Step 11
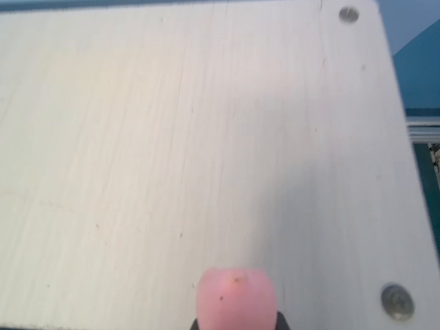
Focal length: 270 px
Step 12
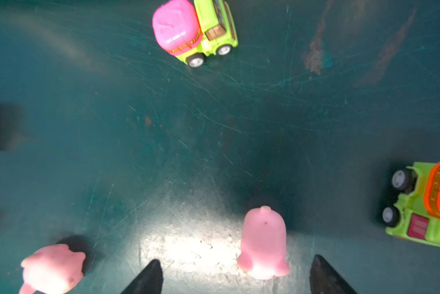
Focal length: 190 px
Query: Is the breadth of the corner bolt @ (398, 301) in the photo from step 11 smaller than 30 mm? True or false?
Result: true
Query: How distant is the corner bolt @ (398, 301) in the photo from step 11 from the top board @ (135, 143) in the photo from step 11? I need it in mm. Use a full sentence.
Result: The top board @ (135, 143) in the photo from step 11 and the corner bolt @ (398, 301) in the photo from step 11 sit about 144 mm from each other.
